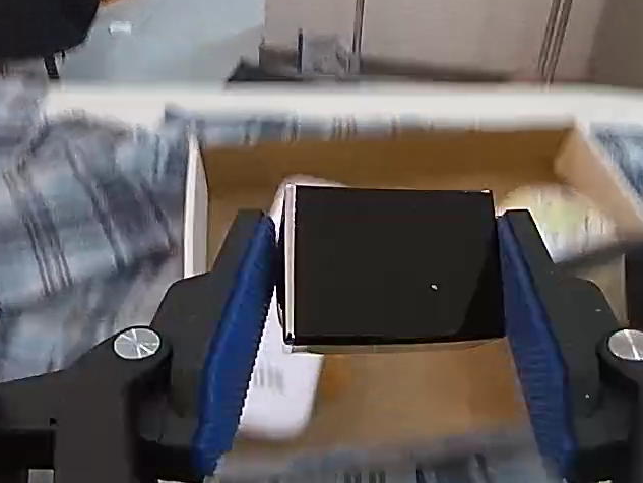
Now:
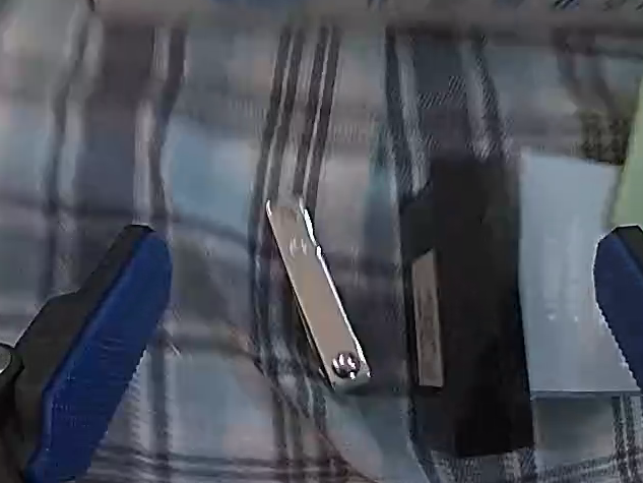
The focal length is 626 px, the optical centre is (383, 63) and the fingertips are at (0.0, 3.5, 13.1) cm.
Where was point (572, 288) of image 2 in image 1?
out of view
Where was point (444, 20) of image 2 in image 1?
[456, 454]
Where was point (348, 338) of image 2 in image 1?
out of view
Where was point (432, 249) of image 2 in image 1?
out of view
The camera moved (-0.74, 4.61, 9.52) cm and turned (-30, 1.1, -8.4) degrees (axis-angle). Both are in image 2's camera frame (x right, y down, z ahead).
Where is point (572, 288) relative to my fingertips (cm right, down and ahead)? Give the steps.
Same point in image 1: out of view, so can't triangulate
Estimated depth ≈ 14.4 cm
Right of the camera ≈ 4.7 cm
Down from the camera ≈ 5.6 cm
From the fingertips = (right, down, depth) - fingertips = (4.7, 5.6, 14.4) - (0.0, 3.5, 13.1) = (4.7, 2.1, 1.3) cm
Would closing now pinch that exact spot? no
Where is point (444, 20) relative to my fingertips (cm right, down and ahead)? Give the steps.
Same point in image 1: (456, 454)
Lens distortion: too large to triangulate
Estimated depth ≈ 18.5 cm
Right of the camera = (x - centre x) * depth / focal length = (444 - 383) * 18.5 / 626 = 1.8 cm
Down from the camera = (y - centre y) * depth / focal length = (20 - 63) * 18.5 / 626 = -1.3 cm
From the fingertips = (right, down, depth) - fingertips = (1.8, -1.3, 18.5) - (0.0, 3.5, 13.1) = (1.8, -4.8, 5.4) cm
Would closing now pinch that exact spot? no
